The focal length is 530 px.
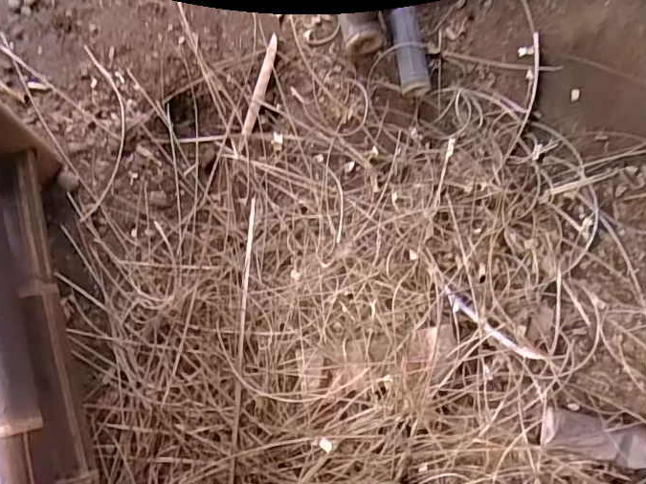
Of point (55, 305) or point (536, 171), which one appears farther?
point (536, 171)

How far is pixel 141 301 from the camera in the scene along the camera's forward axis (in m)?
0.992

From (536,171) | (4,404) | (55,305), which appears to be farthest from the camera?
(536,171)

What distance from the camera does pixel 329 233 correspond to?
102.3 cm

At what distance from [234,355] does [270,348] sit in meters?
0.066

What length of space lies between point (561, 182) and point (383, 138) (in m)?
0.368

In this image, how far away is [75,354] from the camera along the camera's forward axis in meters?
0.998

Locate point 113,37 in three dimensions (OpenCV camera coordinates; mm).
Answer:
(-435, -424, 1105)

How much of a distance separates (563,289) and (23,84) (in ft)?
3.745

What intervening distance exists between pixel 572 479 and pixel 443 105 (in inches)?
29.48

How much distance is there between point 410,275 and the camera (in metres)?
1.006

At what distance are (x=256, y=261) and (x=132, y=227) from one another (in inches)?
9.77

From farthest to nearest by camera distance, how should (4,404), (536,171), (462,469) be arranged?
1. (536,171)
2. (462,469)
3. (4,404)

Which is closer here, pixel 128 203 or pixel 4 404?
pixel 4 404

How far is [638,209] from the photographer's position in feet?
3.509

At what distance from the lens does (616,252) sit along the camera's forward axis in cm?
104.7

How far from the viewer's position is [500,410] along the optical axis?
961mm

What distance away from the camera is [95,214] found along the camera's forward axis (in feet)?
3.378

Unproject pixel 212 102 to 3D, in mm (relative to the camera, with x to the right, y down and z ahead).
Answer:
(-224, -284, 1085)

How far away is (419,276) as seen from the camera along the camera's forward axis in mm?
1008

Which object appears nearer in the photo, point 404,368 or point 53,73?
point 404,368

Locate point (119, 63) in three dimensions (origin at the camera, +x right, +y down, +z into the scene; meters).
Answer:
(-0.419, -0.367, 1.093)

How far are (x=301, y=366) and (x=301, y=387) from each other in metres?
0.039
